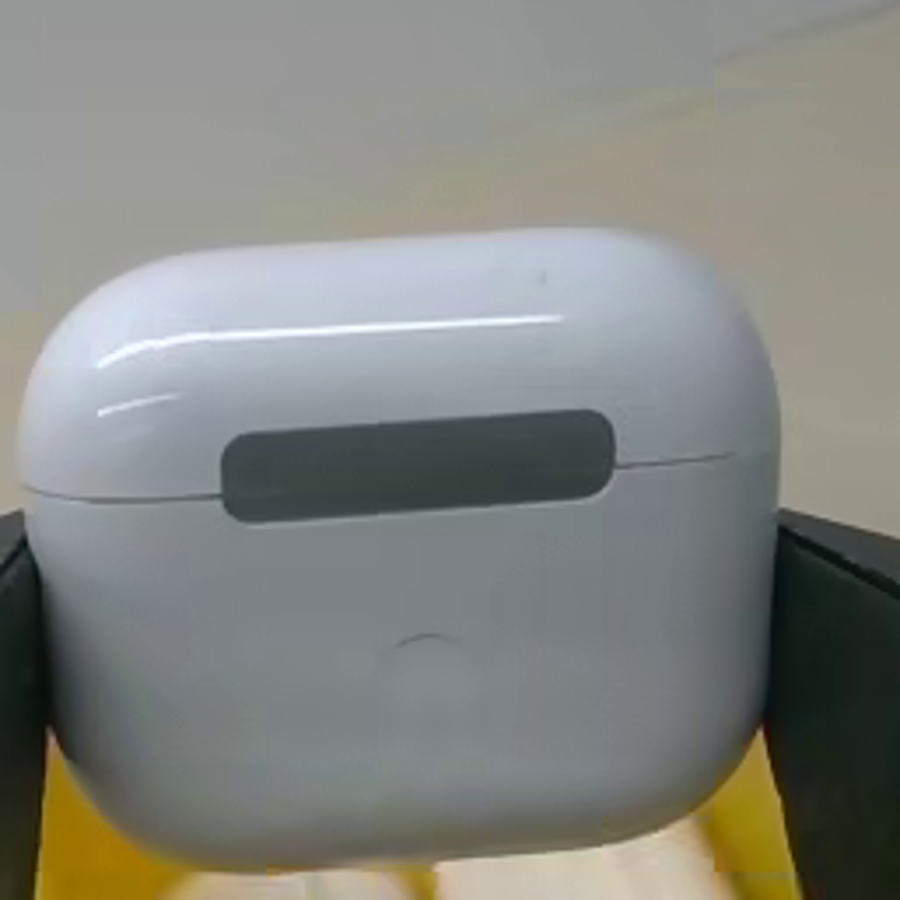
- width across the white case at (400, 523) (metres): 0.047
